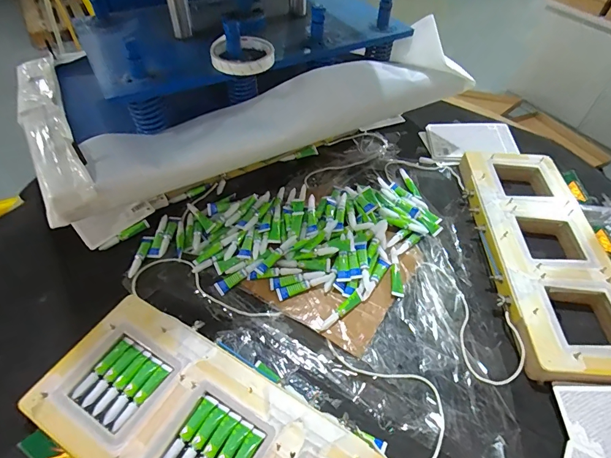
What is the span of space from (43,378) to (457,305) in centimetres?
54.4

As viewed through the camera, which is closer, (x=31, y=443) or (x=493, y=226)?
(x=31, y=443)

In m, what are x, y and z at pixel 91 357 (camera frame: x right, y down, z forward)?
(-0.261, 0.157, 0.451)

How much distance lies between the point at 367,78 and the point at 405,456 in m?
0.53

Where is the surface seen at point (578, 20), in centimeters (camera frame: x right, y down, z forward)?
(139.2, -106.4, 189.7)

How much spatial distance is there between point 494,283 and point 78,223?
2.119 ft

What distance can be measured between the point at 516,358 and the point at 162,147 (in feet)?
1.84

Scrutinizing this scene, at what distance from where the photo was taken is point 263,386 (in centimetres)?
43.7

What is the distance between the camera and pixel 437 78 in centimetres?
65.0

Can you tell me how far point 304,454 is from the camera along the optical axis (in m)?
0.39

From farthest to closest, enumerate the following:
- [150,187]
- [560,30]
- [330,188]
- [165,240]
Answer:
[560,30] → [330,188] → [165,240] → [150,187]

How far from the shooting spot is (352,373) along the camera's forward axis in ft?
1.58

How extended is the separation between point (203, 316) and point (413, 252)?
338mm

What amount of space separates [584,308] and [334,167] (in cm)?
47.0

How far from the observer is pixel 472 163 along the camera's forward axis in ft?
2.26

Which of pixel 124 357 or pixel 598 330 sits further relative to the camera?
pixel 598 330

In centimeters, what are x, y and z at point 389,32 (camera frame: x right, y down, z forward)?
(13.9, -32.5, 61.3)

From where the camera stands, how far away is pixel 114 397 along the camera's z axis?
0.43 meters

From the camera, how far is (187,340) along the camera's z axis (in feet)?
1.52

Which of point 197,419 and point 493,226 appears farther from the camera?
point 493,226

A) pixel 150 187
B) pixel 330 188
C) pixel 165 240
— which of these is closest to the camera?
pixel 150 187

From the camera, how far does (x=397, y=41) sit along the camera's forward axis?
625 millimetres

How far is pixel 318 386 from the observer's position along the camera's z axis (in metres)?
0.47
